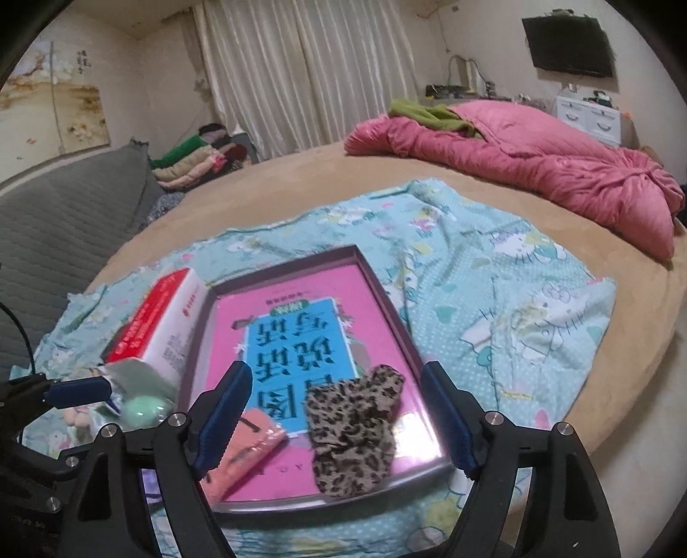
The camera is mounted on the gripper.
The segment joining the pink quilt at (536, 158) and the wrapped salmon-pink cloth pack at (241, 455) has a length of 73 centimeters.
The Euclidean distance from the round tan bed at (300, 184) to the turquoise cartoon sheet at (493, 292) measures 74 centimeters.
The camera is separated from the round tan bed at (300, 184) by 83 centimeters.
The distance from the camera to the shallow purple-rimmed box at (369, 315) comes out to 29 centimeters.
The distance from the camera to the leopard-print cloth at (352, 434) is 16 centimeters.
